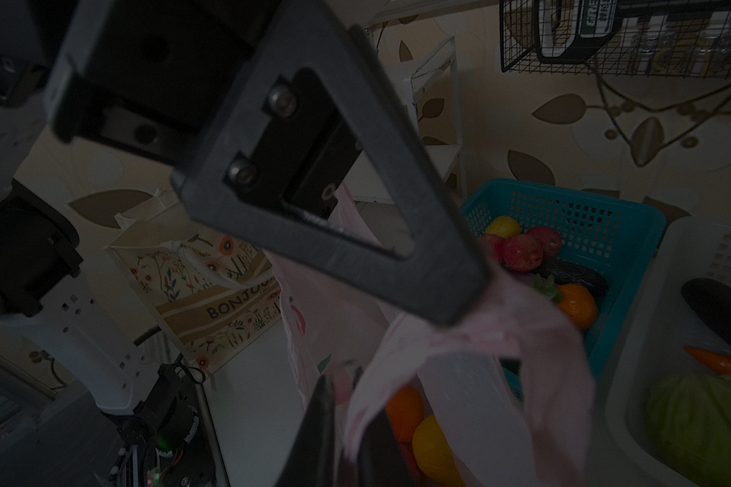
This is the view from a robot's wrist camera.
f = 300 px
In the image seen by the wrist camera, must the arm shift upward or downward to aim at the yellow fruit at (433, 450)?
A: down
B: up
A
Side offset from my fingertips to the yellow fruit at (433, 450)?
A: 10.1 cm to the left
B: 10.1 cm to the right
B
